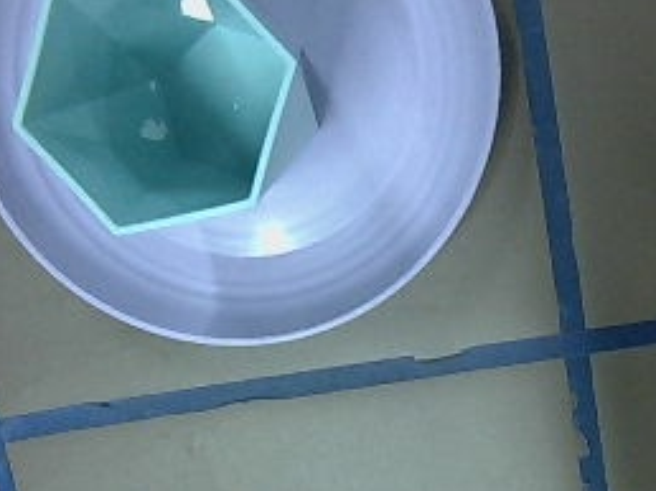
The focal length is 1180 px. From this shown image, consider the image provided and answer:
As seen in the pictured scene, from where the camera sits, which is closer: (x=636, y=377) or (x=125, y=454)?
(x=636, y=377)

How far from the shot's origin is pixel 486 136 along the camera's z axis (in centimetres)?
43.1

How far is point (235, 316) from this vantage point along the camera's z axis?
461 mm

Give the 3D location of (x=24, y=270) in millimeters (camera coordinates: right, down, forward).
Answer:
(-120, 11, 493)

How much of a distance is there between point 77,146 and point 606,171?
0.636 feet

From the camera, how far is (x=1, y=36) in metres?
0.47

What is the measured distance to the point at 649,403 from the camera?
455 millimetres

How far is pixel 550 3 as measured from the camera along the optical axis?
0.45 meters

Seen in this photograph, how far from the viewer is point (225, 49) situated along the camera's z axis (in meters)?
0.47

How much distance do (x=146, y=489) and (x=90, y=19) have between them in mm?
198

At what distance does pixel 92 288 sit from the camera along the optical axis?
464mm

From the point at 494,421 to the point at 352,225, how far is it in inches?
3.81

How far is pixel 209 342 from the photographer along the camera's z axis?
45.5cm

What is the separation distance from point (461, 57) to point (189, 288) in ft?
0.45

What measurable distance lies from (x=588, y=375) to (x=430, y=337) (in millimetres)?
65

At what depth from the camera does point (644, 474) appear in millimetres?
458

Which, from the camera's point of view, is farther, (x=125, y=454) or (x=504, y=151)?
(x=125, y=454)

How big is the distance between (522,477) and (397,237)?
11.1cm

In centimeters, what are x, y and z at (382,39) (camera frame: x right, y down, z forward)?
(2.1, -7.7, 45.4)

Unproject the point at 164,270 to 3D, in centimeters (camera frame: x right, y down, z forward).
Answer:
(-6.3, 1.0, 47.1)
